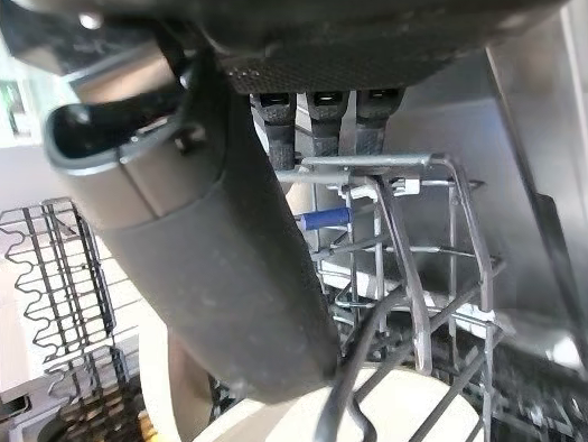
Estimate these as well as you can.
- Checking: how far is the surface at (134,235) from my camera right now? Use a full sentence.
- The surface at (134,235) has a depth from the camera of 2.3in.
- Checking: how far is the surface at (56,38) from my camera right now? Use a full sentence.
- The surface at (56,38) has a depth from the camera of 2.0in.
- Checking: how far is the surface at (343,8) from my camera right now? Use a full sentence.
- The surface at (343,8) has a depth from the camera of 2.0in.
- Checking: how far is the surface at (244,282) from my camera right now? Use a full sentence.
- The surface at (244,282) has a depth from the camera of 2.6in.
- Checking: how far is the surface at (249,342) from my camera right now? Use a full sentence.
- The surface at (249,342) has a depth from the camera of 3.0in.
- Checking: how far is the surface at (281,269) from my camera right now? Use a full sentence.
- The surface at (281,269) has a depth from the camera of 2.8in.
